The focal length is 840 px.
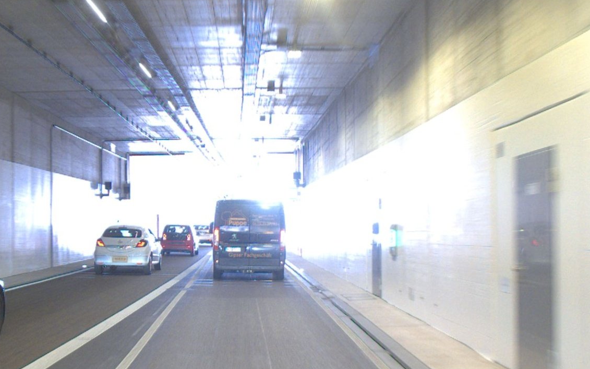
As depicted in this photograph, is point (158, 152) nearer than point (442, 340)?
No

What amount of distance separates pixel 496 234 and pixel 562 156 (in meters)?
2.08

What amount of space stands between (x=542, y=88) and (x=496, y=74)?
1.49m

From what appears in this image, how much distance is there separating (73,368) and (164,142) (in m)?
30.1

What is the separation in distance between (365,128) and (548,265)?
11827 mm

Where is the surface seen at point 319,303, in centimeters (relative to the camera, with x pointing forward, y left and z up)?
(1690, -49, -228)

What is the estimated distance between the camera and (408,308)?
1509 cm

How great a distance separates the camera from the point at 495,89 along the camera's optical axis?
9.88m

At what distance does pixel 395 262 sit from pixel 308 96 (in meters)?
9.75

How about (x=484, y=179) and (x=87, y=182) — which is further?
(x=87, y=182)

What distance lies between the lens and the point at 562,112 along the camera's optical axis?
7885 millimetres

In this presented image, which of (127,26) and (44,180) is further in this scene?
(44,180)

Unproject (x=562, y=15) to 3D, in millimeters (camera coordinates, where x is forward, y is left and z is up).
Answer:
(7876, -2409, 1446)

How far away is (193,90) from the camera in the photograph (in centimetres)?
2339

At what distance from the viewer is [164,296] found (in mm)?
17963

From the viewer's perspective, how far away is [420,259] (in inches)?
554

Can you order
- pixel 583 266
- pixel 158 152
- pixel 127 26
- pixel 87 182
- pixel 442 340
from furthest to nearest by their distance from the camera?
pixel 158 152
pixel 87 182
pixel 127 26
pixel 442 340
pixel 583 266

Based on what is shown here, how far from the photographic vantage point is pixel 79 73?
20.4 metres

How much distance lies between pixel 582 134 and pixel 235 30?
9914mm

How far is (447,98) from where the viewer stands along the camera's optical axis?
1216 cm

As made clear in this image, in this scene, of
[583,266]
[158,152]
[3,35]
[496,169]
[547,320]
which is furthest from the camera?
[158,152]

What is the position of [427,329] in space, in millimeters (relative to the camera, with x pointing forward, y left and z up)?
(12609, -1964, -2047)

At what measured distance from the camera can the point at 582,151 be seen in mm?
7432
